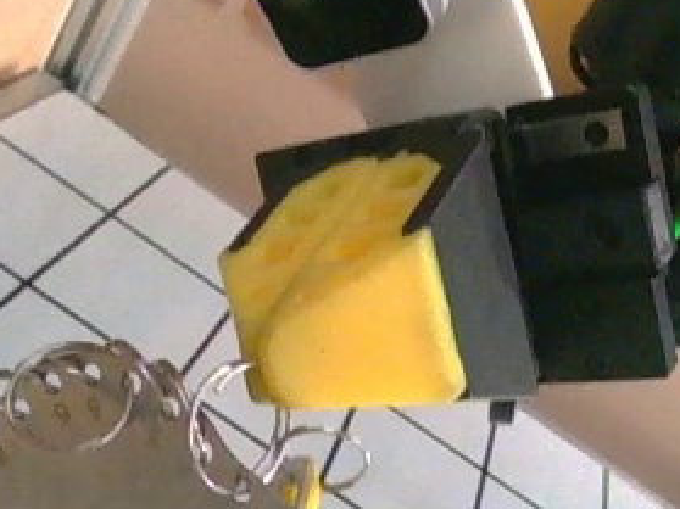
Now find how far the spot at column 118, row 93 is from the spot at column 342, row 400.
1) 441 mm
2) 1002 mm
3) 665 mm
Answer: 3
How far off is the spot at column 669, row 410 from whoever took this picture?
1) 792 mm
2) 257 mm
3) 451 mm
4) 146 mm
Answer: 1
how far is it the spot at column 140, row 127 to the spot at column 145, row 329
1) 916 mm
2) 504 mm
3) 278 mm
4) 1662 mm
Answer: 3
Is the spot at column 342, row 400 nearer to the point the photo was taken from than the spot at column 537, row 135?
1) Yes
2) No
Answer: 1
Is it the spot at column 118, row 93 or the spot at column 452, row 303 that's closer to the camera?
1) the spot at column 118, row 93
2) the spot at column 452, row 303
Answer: 2
